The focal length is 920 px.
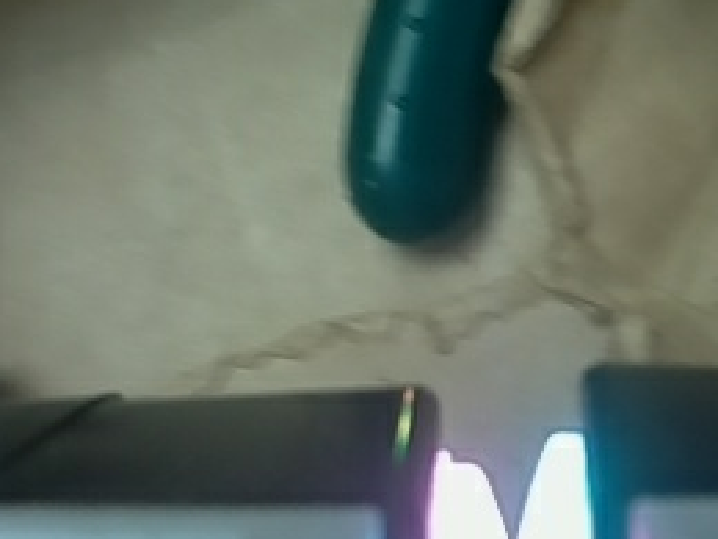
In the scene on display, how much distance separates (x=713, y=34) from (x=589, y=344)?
0.059 meters

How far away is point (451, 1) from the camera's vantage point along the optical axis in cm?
14.5

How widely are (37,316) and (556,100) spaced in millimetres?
97

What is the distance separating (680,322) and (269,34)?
89 mm

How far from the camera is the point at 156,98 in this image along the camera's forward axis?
0.166m

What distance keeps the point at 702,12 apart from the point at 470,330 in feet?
0.229

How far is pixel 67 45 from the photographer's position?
16.7cm

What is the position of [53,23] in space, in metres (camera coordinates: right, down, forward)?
(-0.056, -0.044, 0.167)

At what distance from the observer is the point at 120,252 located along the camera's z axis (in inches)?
6.50

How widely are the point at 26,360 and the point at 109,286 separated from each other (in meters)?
0.019

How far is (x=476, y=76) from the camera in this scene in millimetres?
150

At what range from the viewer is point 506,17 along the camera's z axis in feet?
0.490

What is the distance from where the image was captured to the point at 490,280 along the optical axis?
0.520 ft

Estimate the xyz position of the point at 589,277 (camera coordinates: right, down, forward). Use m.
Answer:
(0.039, 0.002, 0.155)

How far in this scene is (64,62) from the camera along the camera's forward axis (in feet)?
0.549

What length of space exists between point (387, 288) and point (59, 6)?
7.9 centimetres

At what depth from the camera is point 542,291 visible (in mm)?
157

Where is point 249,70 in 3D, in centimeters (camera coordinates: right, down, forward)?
(-2.0, -3.5, 16.4)
